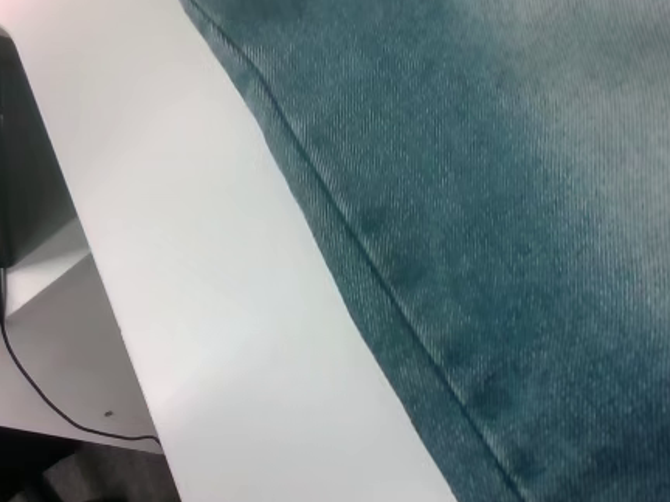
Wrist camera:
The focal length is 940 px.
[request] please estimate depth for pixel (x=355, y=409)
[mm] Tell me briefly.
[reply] Estimated at 264 millimeters.
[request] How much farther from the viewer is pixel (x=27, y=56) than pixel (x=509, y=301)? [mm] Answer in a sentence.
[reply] Depth difference is 171 millimeters.
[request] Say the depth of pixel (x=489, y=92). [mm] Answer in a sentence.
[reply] I'd say 264 millimeters.
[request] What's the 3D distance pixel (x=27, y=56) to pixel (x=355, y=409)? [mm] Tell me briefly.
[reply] Looks like 239 millimeters.
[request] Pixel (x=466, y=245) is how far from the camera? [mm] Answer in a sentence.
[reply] The depth is 253 millimeters.
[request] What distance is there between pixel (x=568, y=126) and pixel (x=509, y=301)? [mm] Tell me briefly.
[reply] Approximately 49 millimeters.
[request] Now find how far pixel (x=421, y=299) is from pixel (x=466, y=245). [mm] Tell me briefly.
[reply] Close to 19 millimeters.
